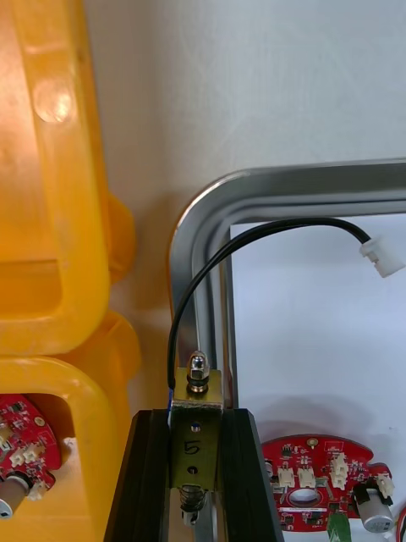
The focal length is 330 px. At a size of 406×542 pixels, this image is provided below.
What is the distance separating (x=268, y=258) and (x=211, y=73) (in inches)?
3.57

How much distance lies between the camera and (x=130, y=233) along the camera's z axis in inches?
6.53

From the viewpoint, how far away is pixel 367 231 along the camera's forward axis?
0.528 ft

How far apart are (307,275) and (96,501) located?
135 mm

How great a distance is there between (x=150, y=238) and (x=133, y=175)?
3.2 cm

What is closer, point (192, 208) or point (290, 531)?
point (192, 208)

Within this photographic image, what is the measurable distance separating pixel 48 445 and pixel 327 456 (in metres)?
0.16

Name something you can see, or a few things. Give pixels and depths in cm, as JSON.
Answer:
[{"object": "shiny metal tray", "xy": [280, 181], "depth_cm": 13.3}]

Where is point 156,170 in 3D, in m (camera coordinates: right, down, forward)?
(-0.019, -0.045, 0.162)

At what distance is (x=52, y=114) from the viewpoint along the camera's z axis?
0.10 m

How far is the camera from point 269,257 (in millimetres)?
167

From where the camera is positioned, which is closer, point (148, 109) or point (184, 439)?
point (184, 439)

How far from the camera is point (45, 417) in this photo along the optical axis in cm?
18.4

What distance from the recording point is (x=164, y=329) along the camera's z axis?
18.2 cm

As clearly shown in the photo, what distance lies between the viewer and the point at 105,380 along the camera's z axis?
5.12 inches

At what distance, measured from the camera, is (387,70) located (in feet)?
0.48

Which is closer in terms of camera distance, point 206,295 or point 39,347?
point 39,347

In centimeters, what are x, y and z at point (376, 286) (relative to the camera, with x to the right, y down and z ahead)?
(9.2, 1.2, 16.7)
